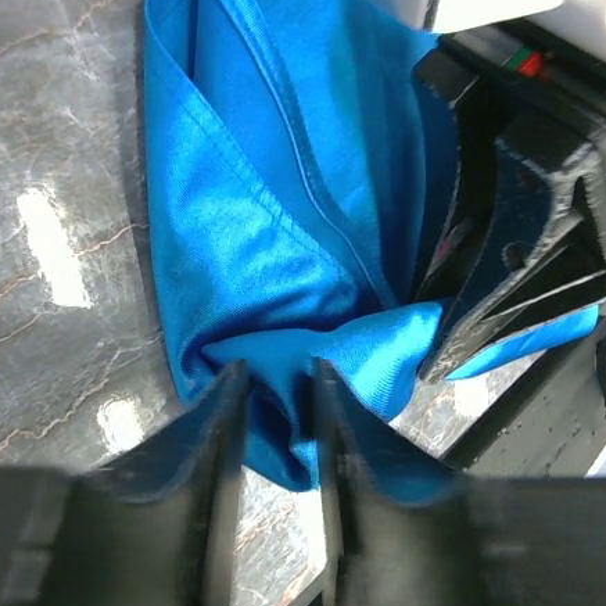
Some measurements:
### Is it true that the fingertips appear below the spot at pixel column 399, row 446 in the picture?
No.

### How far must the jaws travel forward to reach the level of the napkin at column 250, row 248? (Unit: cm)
4.1 centimetres in the pointing direction.

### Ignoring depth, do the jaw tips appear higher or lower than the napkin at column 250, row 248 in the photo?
In the photo, the jaw tips appear lower than the napkin at column 250, row 248.

